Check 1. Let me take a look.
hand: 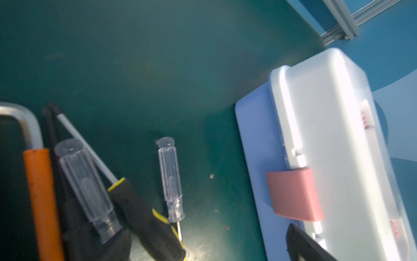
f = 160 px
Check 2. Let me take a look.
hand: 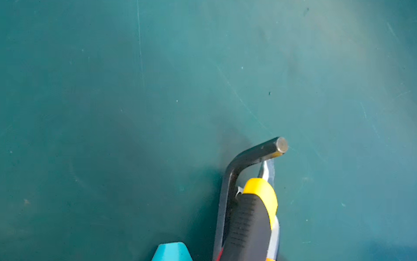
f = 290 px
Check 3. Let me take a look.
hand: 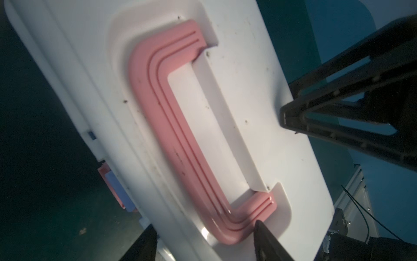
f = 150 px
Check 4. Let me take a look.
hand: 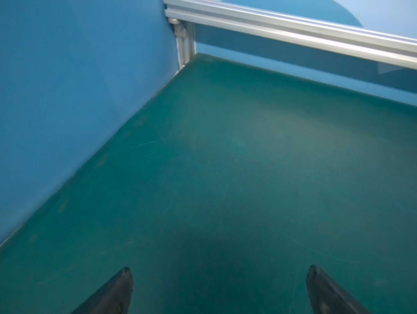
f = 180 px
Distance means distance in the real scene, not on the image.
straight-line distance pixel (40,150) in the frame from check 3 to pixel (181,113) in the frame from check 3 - 157 mm.
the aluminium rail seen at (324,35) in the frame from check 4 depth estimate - 294 mm.
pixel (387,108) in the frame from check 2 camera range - 312 mm.
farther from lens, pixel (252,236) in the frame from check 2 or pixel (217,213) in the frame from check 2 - Pixel (217,213) in the frame from check 2.
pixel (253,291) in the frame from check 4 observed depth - 144 mm.
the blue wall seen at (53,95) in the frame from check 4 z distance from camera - 215 mm.
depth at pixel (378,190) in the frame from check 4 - 202 mm.
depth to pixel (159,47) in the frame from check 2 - 181 mm.
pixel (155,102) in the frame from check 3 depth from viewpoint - 71 mm.
